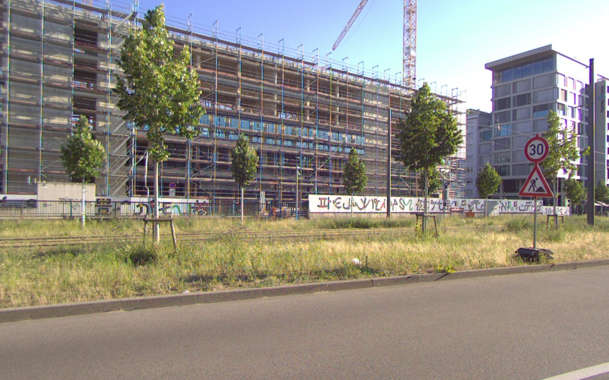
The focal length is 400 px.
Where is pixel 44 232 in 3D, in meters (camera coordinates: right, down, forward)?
(-11.39, 1.78, 16.77)

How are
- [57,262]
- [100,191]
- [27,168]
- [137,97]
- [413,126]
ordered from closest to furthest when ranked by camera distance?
[57,262]
[137,97]
[413,126]
[27,168]
[100,191]

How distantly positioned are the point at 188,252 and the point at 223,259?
4.62ft

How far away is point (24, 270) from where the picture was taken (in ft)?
22.4

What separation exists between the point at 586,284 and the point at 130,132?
40.8m

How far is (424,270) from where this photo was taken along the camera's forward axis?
7.54 meters

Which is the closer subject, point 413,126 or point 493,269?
point 493,269

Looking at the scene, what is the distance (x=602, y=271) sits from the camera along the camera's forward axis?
8.95 metres

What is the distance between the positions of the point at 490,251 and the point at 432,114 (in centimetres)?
603

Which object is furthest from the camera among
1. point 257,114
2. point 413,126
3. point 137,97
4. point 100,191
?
point 257,114

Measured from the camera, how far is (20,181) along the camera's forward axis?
36.2 metres

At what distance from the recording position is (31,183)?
3222 centimetres

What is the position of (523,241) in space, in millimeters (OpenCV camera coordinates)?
(6588, 1505, 12493)

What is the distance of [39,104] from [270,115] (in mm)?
25341

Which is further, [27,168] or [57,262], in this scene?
[27,168]

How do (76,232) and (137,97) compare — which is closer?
(137,97)

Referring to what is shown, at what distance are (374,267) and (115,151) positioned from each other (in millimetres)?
40233

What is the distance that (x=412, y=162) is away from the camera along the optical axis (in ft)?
49.9

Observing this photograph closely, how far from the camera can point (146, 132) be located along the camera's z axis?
29.3ft

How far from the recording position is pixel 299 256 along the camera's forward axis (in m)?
9.31

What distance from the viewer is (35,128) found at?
36967 millimetres

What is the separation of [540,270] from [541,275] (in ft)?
1.42

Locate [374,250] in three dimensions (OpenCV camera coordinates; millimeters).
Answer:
(1833, 1539, 10696)
